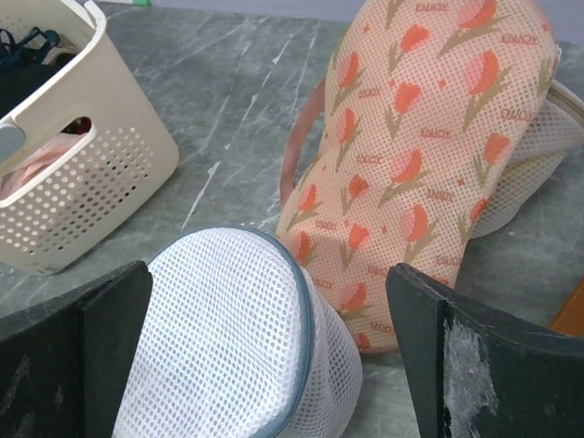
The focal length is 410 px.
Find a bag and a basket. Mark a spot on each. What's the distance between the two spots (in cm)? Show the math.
Bag: pixel (436, 98), depth ≈ 30.1 cm
Basket: pixel (35, 228), depth ≈ 40.6 cm
Gap across the image ≈ 37.8 cm
Depth gap = 40.6 - 30.1 = 10.5 cm
Distance = √(gap across the image² + depth gap²) = √(37.8² + 10.5²) = 39.2 cm
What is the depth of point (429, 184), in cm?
31.0
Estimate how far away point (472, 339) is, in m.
0.082
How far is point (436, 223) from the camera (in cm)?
30.6
